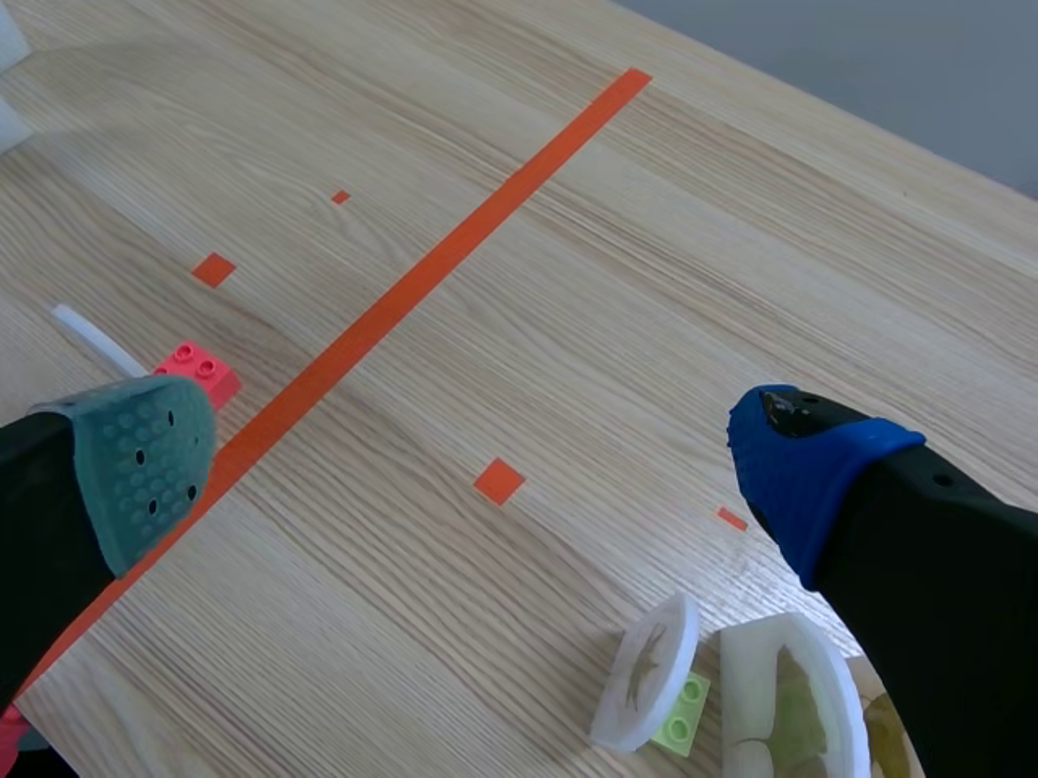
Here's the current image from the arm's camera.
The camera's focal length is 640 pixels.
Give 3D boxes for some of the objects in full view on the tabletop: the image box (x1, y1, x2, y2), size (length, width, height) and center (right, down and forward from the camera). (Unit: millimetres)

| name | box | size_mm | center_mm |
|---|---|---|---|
| white plastic object | [590, 593, 699, 752] | [57, 15, 90] | [47, 113, 249] |

